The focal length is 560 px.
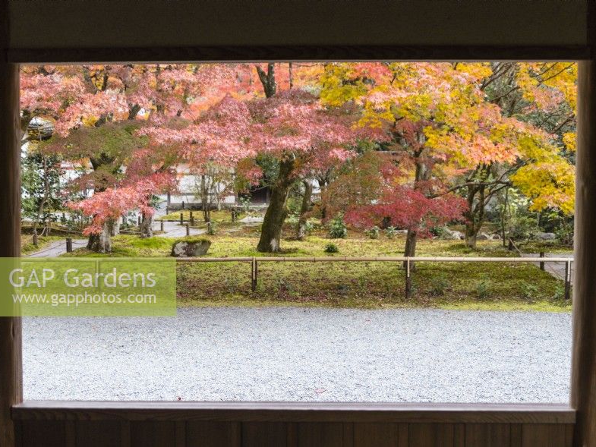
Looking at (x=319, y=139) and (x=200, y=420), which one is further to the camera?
(x=319, y=139)

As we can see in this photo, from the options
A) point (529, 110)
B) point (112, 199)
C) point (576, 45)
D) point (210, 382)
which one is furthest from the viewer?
point (529, 110)

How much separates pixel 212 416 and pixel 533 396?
10.8 ft

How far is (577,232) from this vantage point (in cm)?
201

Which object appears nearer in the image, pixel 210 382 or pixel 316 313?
pixel 210 382

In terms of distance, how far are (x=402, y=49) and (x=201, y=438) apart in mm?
1544

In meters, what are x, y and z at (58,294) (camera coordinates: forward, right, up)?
(6.87, -2.95, -0.87)

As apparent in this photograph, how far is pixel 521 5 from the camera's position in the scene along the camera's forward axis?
74.1 inches

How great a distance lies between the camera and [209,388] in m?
4.77

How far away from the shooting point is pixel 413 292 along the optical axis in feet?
22.6

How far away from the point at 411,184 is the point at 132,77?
3.52m

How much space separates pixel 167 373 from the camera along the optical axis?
4.97 metres

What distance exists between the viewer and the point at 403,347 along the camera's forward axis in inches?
211

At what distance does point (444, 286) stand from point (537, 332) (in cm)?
139

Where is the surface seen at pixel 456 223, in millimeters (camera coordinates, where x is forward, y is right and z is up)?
(8553, 2436, 0)

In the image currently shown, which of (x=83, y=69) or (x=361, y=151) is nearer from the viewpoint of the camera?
(x=83, y=69)

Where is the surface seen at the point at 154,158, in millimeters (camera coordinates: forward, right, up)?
(6298, -1621, 729)

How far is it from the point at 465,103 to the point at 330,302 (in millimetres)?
2762

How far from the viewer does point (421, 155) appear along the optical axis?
663 centimetres

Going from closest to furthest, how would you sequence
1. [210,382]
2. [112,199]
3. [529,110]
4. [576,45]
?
1. [576,45]
2. [210,382]
3. [112,199]
4. [529,110]

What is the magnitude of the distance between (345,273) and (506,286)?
6.67ft

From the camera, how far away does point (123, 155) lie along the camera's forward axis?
656 cm

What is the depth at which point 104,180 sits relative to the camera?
6478 mm
